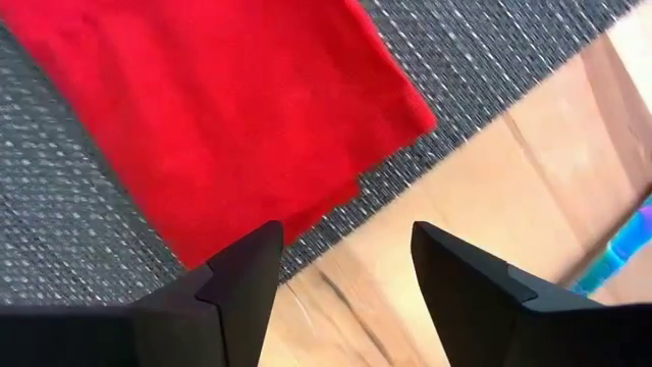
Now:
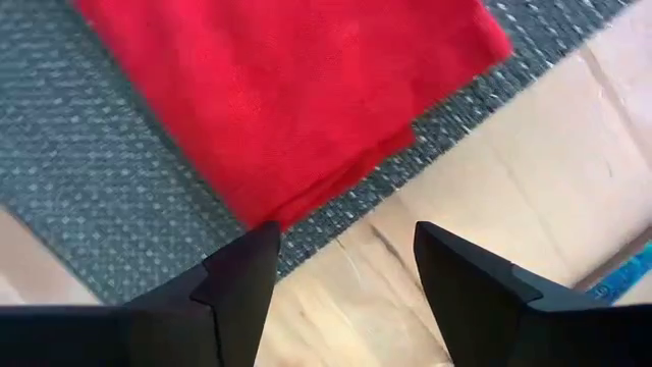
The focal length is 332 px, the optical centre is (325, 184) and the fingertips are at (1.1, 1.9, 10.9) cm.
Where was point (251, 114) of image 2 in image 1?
[203, 168]
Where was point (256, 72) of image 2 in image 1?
[207, 132]
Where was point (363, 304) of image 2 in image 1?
[314, 350]
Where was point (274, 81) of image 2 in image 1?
[225, 139]
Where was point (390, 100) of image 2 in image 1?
[335, 158]
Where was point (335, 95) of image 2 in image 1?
[284, 151]
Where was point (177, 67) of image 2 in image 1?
[134, 118]
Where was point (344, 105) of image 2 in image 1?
[292, 160]
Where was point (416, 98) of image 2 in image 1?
[358, 156]
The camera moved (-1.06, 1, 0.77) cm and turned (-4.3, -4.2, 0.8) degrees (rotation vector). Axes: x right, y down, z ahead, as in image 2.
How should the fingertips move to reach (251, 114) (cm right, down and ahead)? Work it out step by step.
Same point in image 1: (203, 168)
Lens distortion: small
With the camera's turn undone = (203, 168) rotated by (4.3, 4.2, -0.8) degrees = (229, 145)
Shift in y = 145 - 114 = 31 px
Pixels from centre = 145 - 184 = -39 px
Depth = (focal length · move down - pixels from centre · move ahead) / shift = (332 · 1 - (-39) · 0.77) / 31 = (332 - (-30.03)) / 31 = 362.03 / 31 = 11.7 cm
Right of the camera = (x - centre x) · depth / focal length = (251 - 325) · 11.7 / 332 = -2.6 cm
Down from the camera = (y - centre y) · depth / focal length = (114 - 184) · 11.7 / 332 = -2.5 cm
From the fingertips = (right, down, depth) - fingertips = (-2.6, -2.5, 11.7) - (1.1, 1.9, 10.9) = (-3.7, -4.4, 0.8) cm
Between the fingers? no
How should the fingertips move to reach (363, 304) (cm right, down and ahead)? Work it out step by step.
Same point in image 1: (314, 350)
Lens distortion: small
With the camera's turn undone = (314, 350) rotated by (4.3, 4.2, -0.8) degrees = (340, 320)
Shift in x = 340 - 363 = -23 px
Pixels from centre = 340 - 325 = 15 px
Depth = (focal length · move right - pixels from centre · move ahead) / shift = (332 · (-1.06) - 15 · 0.77) / (-23) = (-351.92 - 11.55) / (-23) = -363.47 / (-23) = 15.8 cm
Right of the camera = (x - centre x) · depth / focal length = (363 - 325) · 15.8 / 332 = 1.8 cm
Down from the camera = (y - centre y) · depth / focal length = (304 - 184) · 15.8 / 332 = 5.7 cm
From the fingertips = (right, down, depth) - fingertips = (1.8, 5.7, 15.8) - (1.1, 1.9, 10.9) = (0.7, 3.8, 4.9) cm
Between the fingers? no
